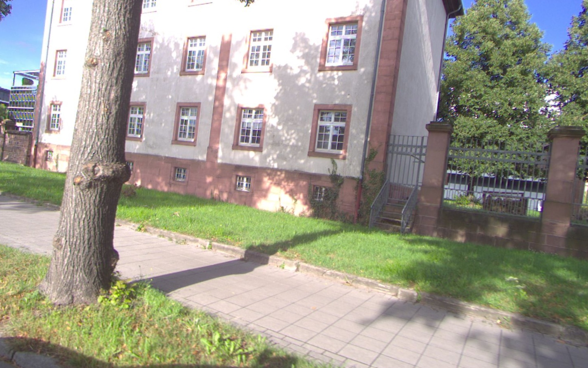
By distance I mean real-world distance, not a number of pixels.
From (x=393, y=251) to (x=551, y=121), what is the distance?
25.0 m

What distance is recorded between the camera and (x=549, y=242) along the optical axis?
12.5 m

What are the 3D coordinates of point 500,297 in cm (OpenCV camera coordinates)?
(277, 147, 566)

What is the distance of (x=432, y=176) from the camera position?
14031 millimetres

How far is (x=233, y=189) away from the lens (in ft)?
58.3

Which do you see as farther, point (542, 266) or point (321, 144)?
point (321, 144)

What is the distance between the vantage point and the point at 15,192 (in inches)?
421

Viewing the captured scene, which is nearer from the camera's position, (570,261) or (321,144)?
(570,261)

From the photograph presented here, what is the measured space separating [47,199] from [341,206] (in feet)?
32.4

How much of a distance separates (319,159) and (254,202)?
3.42m

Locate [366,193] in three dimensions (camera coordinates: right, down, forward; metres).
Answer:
(2.63, 0.33, 15.02)

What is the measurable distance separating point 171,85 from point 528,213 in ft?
53.9

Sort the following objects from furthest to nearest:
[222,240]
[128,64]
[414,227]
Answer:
[414,227] → [222,240] → [128,64]

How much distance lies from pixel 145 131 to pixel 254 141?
5790 mm

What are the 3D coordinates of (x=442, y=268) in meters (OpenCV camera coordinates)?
(2.49, 1.36, 6.99)

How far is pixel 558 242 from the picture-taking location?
12.4 metres

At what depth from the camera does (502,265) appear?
7.93 metres

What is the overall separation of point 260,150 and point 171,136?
17.7 feet

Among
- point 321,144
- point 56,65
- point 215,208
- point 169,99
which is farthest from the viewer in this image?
point 56,65

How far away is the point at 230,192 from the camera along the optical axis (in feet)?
58.4

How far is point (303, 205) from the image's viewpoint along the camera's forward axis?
16.1 metres

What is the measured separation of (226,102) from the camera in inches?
716

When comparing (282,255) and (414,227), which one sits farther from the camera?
(414,227)
